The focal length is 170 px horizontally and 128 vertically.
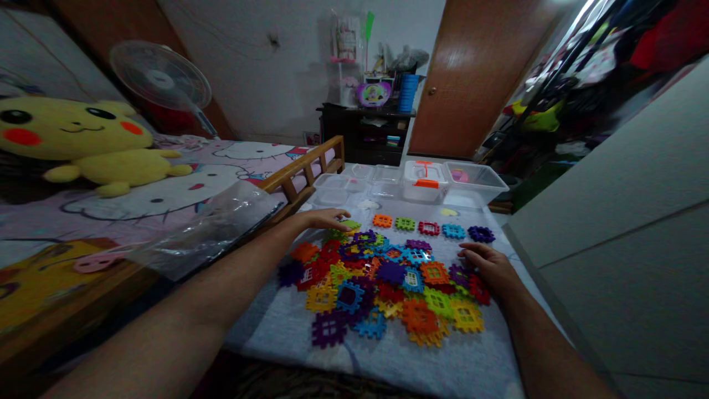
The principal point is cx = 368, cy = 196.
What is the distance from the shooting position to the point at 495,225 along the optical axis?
516 millimetres

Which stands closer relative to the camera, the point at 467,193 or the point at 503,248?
the point at 503,248

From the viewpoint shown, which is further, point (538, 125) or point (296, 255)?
point (538, 125)

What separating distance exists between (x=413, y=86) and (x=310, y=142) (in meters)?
1.573

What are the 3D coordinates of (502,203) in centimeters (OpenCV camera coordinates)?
(118.2, 8.0, 152.2)

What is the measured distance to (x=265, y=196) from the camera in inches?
19.15

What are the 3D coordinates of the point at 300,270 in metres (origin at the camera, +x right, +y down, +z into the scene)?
(-0.141, 0.202, 0.353)

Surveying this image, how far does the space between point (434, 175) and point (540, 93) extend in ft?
2.803

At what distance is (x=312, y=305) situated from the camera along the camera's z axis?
1.000ft

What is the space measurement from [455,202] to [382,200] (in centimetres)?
25.9

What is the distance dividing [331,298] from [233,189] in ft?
1.378

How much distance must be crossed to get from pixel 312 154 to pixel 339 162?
0.388m

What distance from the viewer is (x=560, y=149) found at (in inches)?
40.99

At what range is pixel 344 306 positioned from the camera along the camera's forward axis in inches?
11.48

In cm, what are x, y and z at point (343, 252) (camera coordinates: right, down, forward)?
(-5.7, 16.2, 37.5)

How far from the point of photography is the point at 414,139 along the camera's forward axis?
241.9 centimetres

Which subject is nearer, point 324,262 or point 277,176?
point 324,262

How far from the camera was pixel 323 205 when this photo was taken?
56.7 centimetres

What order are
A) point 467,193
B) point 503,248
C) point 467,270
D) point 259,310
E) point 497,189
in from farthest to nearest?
point 467,193 → point 497,189 → point 503,248 → point 467,270 → point 259,310

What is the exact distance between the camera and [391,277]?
0.310m

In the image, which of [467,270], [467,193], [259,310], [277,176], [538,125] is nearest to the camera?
[259,310]

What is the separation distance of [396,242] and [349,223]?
0.453 ft

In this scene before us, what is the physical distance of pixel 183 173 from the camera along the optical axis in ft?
2.662
